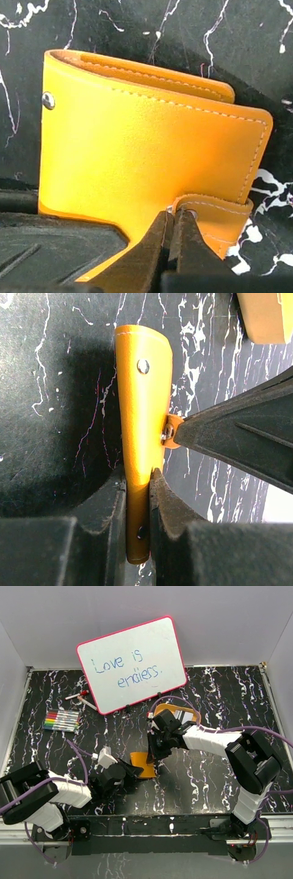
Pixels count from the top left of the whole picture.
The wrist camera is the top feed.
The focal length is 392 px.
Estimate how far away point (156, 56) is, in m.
0.151
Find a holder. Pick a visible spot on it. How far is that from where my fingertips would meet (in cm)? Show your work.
Where the fingertips would meet: at (173, 219), depth ≈ 14.9 cm
Holder: at (145, 155), depth ≈ 14.2 cm
Ahead = object depth - fingertip depth = 14.2 - 14.9 = -0.7 cm
Right of the fingertips ≈ -1.0 cm
Down from the fingertips ≈ -2.4 cm
Distance = √(ahead² + right² + down²) = √((-0.7)² + (-1.0)² + (-2.4)²) = 2.7 cm
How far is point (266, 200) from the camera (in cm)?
15.5
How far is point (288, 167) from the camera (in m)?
0.144
